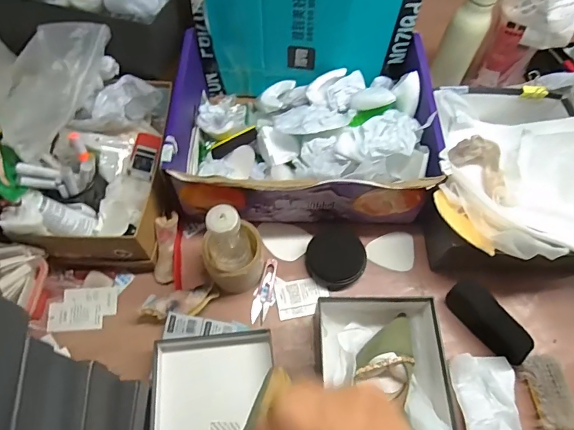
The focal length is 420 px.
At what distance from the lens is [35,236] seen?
0.580m

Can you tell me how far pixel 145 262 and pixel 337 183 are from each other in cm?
31.5

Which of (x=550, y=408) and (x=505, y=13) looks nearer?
(x=550, y=408)

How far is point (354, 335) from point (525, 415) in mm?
249

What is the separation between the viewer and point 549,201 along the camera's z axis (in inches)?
24.35

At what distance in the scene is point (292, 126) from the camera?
26.85 inches

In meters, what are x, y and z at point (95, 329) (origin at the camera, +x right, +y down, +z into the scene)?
(-0.282, 0.169, 0.616)

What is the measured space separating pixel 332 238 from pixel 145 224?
0.932ft

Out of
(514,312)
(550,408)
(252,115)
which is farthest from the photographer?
(252,115)

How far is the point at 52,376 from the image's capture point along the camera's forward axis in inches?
14.68

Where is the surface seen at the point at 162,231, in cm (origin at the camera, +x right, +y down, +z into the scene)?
(-19.1, 2.5, 63.9)

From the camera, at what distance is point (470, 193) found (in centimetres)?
58.9

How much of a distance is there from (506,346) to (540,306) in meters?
0.118

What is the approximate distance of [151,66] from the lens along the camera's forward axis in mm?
708

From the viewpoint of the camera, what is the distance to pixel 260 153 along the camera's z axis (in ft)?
2.290

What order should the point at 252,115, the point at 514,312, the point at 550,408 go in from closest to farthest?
the point at 550,408 < the point at 514,312 < the point at 252,115

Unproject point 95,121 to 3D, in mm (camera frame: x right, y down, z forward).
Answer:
(-303, -149, 662)

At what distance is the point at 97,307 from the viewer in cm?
63.2

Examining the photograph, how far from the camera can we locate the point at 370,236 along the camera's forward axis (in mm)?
692

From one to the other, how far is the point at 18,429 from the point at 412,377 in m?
0.453

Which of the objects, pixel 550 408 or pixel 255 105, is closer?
pixel 550 408

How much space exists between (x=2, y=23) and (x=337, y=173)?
58.6 centimetres
